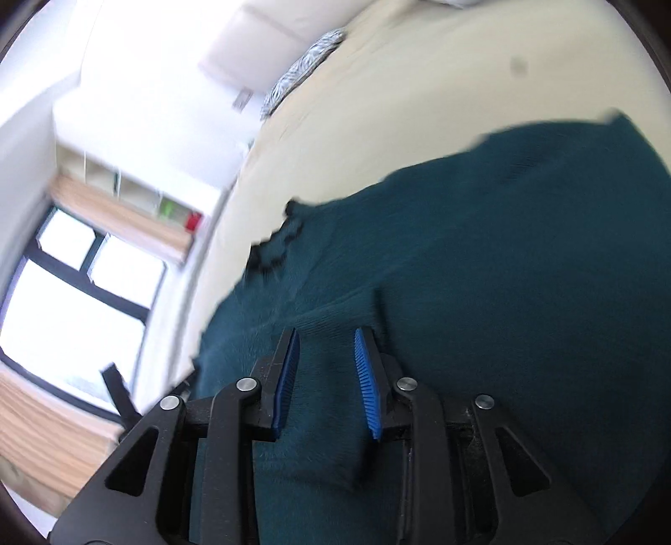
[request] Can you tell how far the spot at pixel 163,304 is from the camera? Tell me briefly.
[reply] 196.5 centimetres, roughly.
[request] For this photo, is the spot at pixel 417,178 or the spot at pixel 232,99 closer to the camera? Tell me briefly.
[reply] It's the spot at pixel 417,178.
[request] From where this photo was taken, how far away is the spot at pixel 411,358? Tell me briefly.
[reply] 11.1 centimetres.
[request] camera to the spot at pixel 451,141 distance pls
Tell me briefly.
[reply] 15.2 centimetres, roughly.
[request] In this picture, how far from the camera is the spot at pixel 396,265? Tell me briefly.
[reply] Somewhere near 14.2 centimetres.
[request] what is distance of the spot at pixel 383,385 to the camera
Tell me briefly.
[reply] Close to 7.9 centimetres.
